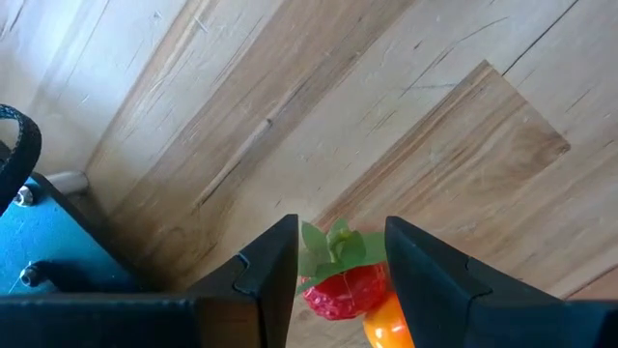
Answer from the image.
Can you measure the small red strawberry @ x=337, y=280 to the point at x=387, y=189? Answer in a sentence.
Measured in 3D, the distance from the small red strawberry @ x=337, y=280 to the point at x=387, y=189 is 4.0 cm.

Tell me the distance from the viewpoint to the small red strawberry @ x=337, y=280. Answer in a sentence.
The depth at the small red strawberry @ x=337, y=280 is 11.2 cm.

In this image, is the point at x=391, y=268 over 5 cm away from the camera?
Yes.

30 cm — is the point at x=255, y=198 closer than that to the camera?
Yes.

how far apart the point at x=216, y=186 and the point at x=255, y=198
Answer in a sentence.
distance from the point at x=216, y=186 to the point at x=255, y=198 is roughly 1.9 cm

